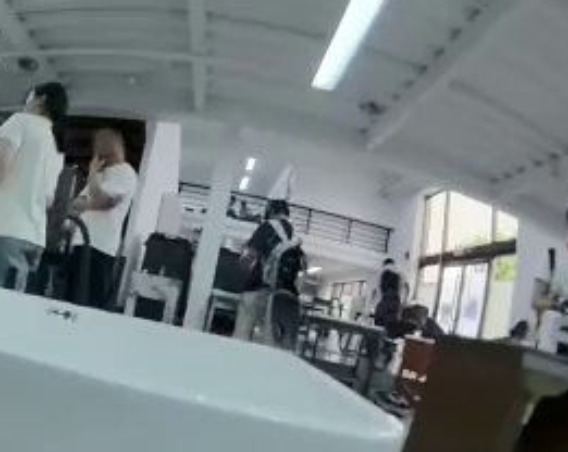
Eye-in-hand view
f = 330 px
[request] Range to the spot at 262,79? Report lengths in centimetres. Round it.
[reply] Approx. 318 centimetres
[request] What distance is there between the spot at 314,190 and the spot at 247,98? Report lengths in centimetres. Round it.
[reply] Approx. 246 centimetres
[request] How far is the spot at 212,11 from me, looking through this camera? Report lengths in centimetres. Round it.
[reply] Approx. 238 centimetres
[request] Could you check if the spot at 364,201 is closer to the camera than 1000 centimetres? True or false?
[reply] True
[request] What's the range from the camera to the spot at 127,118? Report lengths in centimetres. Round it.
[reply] Approx. 355 centimetres
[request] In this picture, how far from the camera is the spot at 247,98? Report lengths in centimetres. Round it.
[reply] Approx. 350 centimetres
